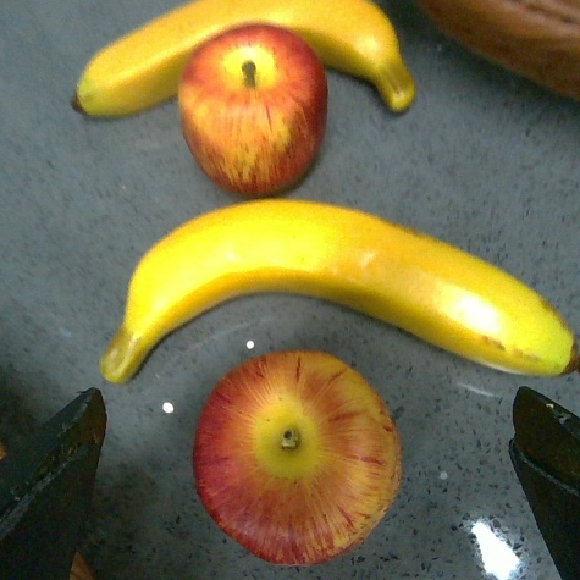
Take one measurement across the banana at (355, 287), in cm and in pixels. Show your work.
Physical size ≈ 16.1 cm
Edge pixels: (128, 291), (525, 285)
Size in pixels = √((525 − 128)² + (291 − 285)²) = 397 px
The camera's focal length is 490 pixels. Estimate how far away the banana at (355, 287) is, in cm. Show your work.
Distance from the camera = focal length × physical size / size in pixels = 490 × 16.1 / 397 = 19.9 cm
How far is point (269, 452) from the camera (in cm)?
14.6
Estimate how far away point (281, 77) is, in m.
0.203
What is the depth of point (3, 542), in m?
0.066
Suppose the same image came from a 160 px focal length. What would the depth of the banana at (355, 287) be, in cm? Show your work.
Distance from the camera = focal length × physical size / size in pixels = 160 × 16.1 / 397 = 6.5 cm
